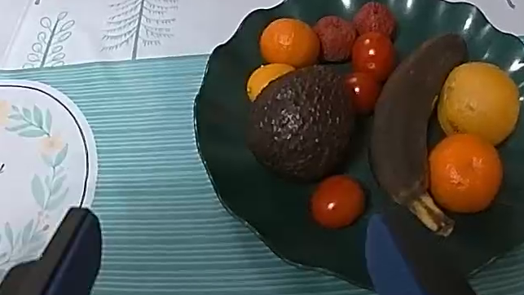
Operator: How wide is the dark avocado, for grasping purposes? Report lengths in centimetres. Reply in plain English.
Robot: Roughly 6.1 cm.
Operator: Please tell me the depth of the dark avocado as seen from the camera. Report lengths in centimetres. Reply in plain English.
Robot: I'd estimate 26.7 cm.
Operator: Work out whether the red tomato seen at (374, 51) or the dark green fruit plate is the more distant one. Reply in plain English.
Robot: It would be the red tomato.
